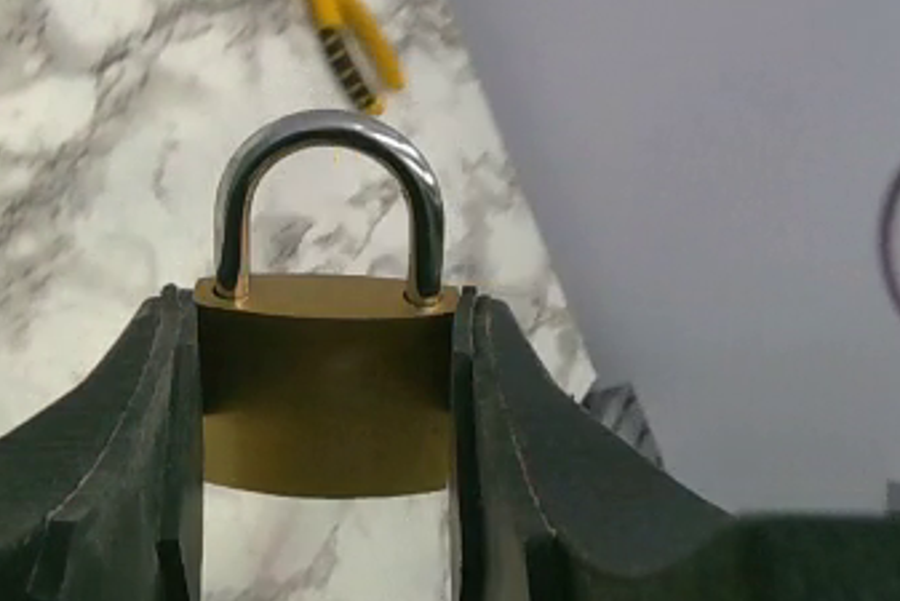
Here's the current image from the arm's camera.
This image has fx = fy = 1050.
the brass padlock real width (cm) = 3.5
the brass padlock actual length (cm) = 5.2
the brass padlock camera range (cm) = 13.7
